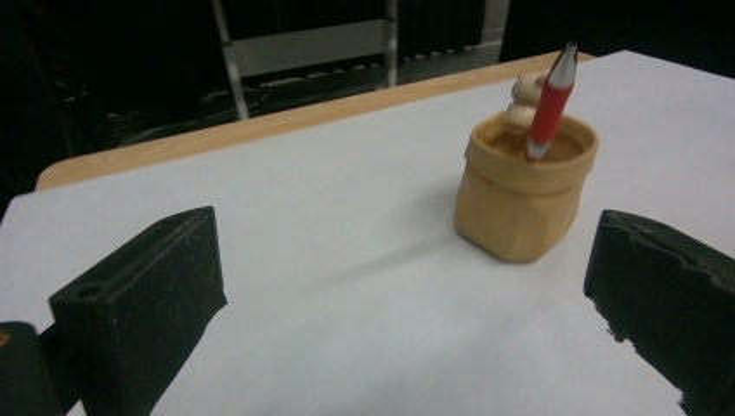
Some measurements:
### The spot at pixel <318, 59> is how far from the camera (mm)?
About 1735 millimetres

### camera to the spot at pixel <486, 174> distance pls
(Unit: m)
About 0.220 metres

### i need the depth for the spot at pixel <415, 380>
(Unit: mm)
About 193 millimetres

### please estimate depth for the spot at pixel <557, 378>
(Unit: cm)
About 19.2 centimetres

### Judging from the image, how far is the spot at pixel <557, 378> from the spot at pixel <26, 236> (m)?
About 0.378 metres

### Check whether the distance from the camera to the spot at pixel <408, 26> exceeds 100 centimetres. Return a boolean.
True

